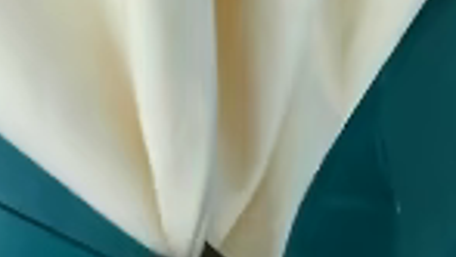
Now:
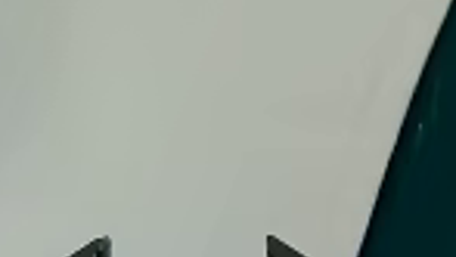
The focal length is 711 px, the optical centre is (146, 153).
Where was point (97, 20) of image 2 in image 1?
out of view
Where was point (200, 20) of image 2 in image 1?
out of view
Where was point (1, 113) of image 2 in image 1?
out of view
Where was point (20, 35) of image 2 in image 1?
out of view
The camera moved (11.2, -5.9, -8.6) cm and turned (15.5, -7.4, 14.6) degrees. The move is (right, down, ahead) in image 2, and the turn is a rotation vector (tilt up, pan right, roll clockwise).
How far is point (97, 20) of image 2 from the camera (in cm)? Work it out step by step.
In image 1: out of view, so can't triangulate
Depth by eye ≈ 36.0 cm
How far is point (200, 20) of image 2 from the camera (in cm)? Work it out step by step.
In image 1: out of view, so can't triangulate
Depth by eye ≈ 34.7 cm
